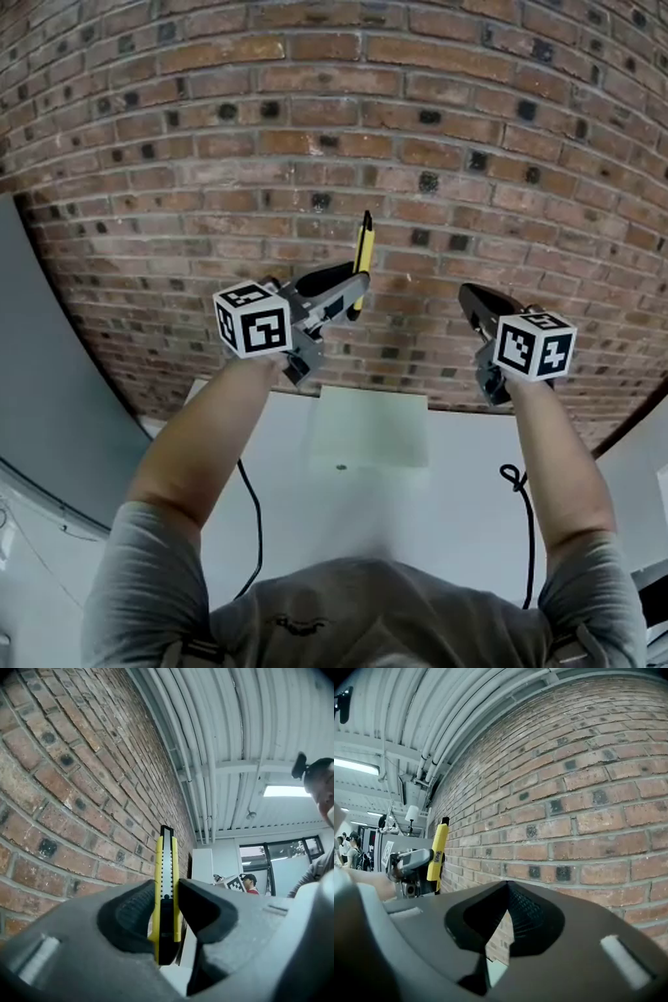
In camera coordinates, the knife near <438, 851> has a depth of 0.19 m.
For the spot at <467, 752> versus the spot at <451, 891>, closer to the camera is the spot at <451, 891>.
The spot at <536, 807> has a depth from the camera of 0.28 m.
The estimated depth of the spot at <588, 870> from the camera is 0.17 m.
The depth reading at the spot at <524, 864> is 0.28 m.
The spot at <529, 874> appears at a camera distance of 0.27 m.
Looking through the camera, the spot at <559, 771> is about 0.23 m away.
